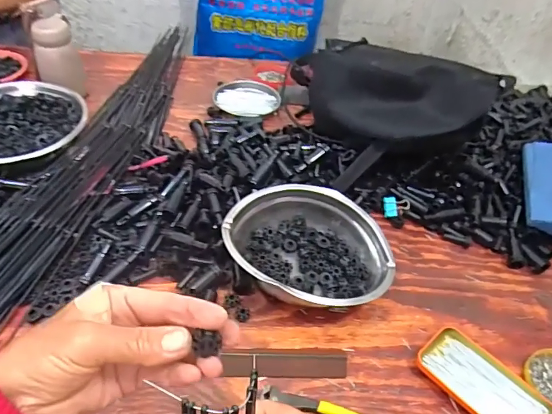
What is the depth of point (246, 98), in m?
0.848
